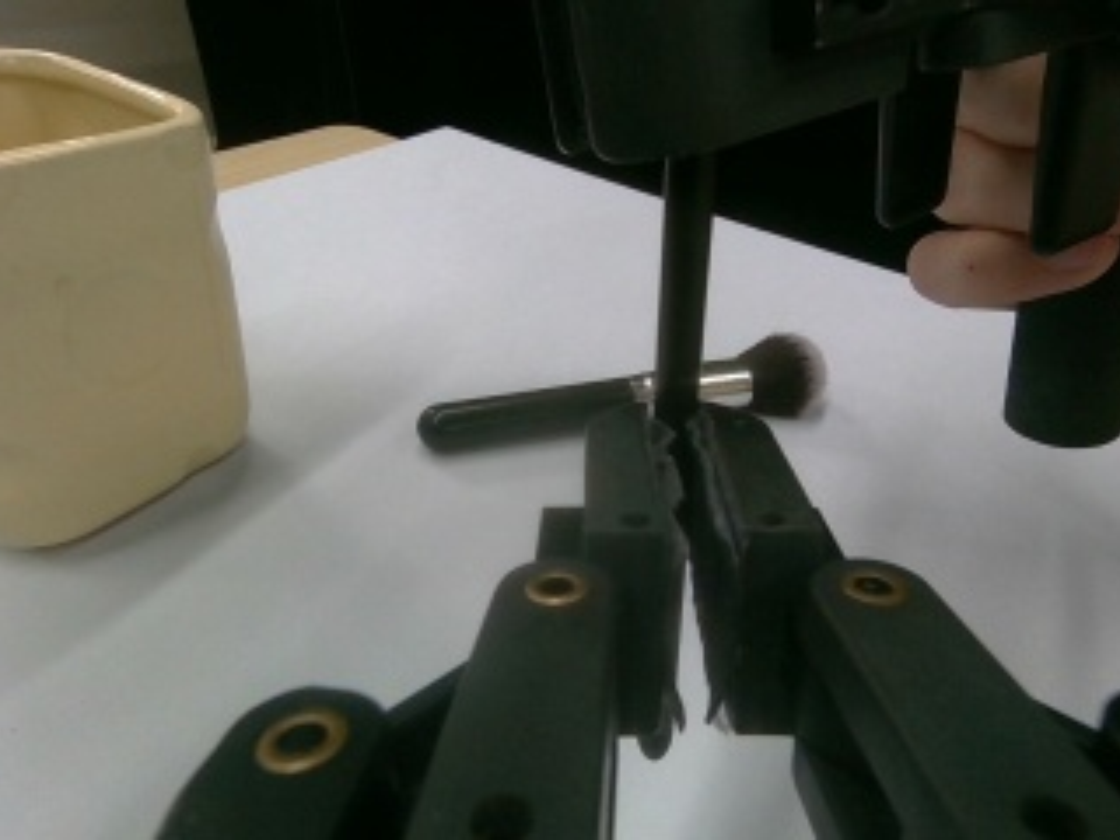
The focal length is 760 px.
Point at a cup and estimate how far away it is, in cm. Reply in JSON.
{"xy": [54, 386], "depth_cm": 18.2}
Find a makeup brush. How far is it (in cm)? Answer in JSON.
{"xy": [775, 372], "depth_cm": 29.9}
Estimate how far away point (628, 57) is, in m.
0.068
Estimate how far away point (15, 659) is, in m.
0.184
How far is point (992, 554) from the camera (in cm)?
26.3
